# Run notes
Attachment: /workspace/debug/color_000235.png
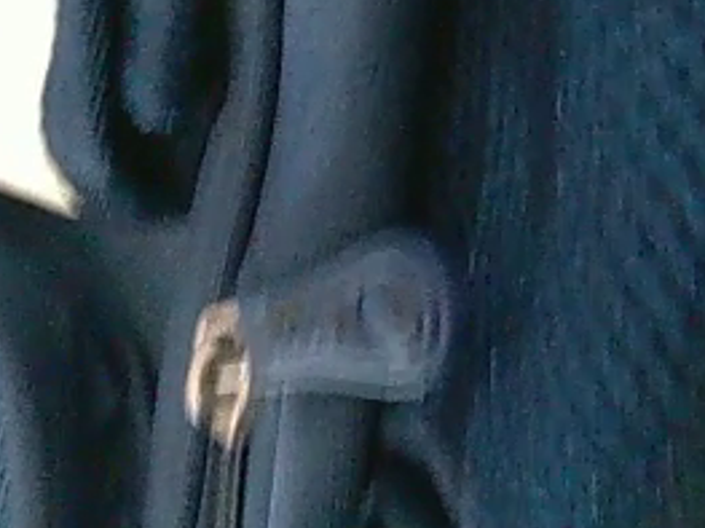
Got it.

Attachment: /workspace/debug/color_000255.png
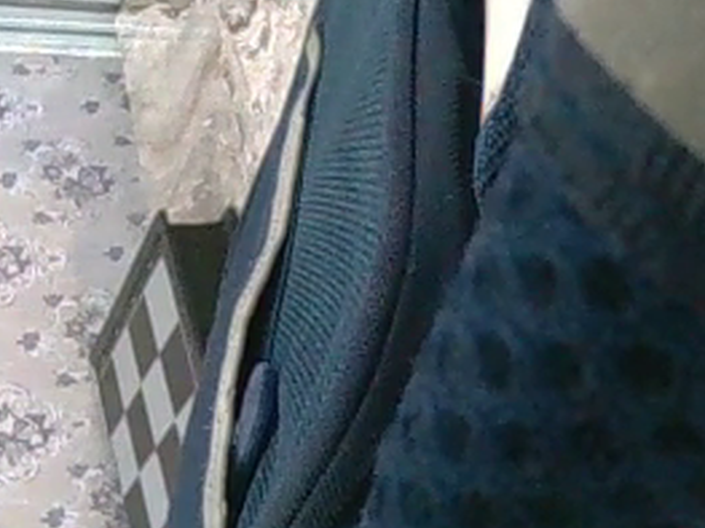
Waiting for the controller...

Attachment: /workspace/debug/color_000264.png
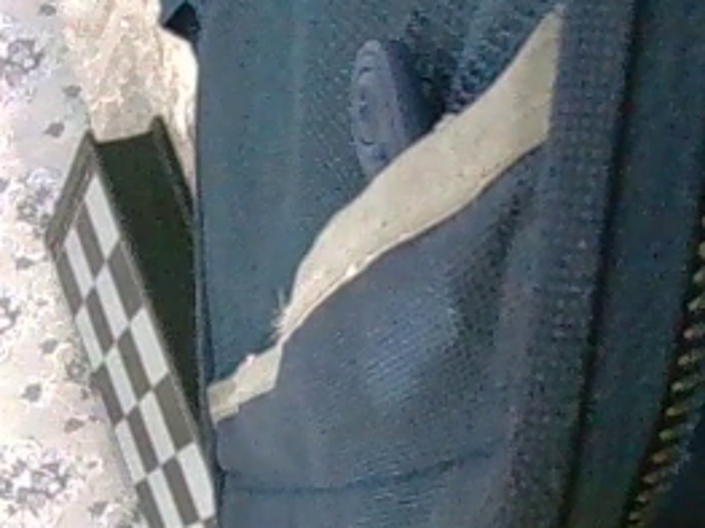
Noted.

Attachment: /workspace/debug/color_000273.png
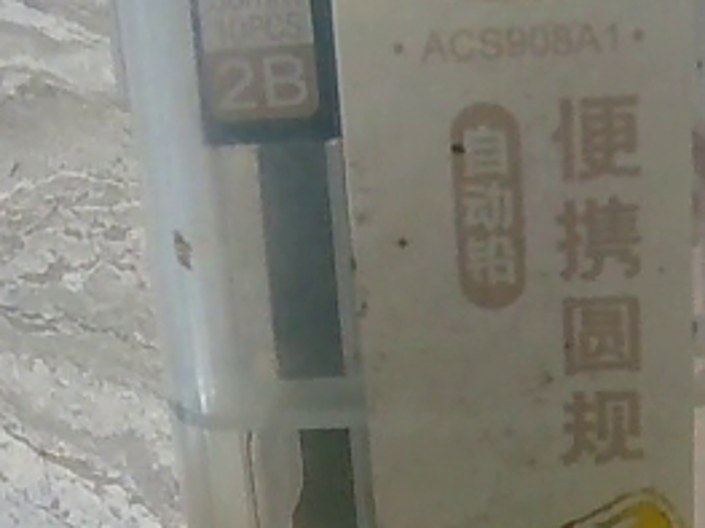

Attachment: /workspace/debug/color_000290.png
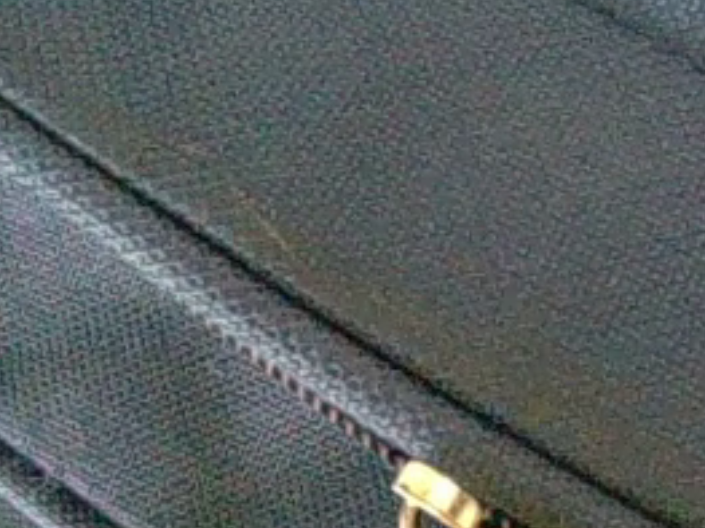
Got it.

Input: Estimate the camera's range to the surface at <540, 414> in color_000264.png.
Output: Approx. 72 millimeters
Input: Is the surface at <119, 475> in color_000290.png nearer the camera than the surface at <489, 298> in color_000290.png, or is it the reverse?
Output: The surface at <489, 298> in color_000290.png
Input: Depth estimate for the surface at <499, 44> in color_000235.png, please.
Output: Approx. 96 millimeters
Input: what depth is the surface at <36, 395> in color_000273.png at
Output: Approx. 248 millimeters
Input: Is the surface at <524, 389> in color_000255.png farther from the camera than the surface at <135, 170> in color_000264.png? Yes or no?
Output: No
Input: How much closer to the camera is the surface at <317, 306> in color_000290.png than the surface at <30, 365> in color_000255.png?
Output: 629 millimeters
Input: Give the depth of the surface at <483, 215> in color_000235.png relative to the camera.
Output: Approx. 99 millimeters
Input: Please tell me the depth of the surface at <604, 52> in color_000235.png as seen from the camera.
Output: Approx. 76 millimeters
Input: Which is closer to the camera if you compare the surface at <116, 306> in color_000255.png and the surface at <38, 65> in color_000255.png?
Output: The surface at <116, 306> in color_000255.png
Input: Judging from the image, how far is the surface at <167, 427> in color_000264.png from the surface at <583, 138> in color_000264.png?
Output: Approx. 567 millimeters
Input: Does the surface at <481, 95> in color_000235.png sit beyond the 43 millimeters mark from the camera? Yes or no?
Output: Yes
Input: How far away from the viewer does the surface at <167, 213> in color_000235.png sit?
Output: Approx. 131 millimeters
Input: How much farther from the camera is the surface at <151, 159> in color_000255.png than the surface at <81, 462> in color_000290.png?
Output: 608 millimeters
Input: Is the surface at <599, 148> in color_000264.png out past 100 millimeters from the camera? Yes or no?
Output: No
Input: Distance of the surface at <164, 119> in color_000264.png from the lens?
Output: Approx. 605 millimeters
